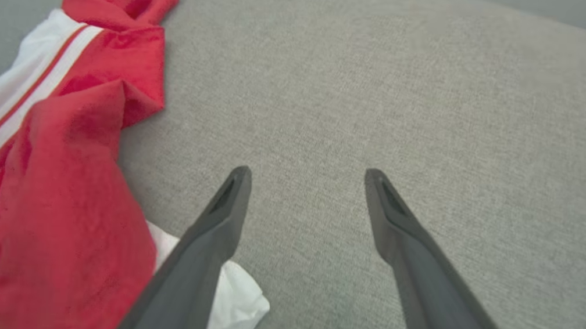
- depth from camera for the surface at column 515, row 115
In cm, please. Round it.
- About 21 cm
- depth from camera for the surface at column 384, row 127
In cm, please. Round it.
- About 21 cm
- depth from camera for the surface at column 390, row 106
In cm, please. Round it.
- About 22 cm
- depth from camera for the surface at column 173, row 102
In cm, please. Round it.
- About 23 cm
- depth from camera for the surface at column 90, row 54
In cm, please. Round it.
- About 21 cm
- depth from camera for the surface at column 311, row 40
In cm, please. Round it.
- About 26 cm
- Estimate how far the surface at column 311, row 40 lies from the surface at column 491, row 231 in the physical scene. In cm, please. Round it.
- About 20 cm
- Guess how far the surface at column 491, row 231 is from the lens. In cm, please. Round it.
- About 17 cm
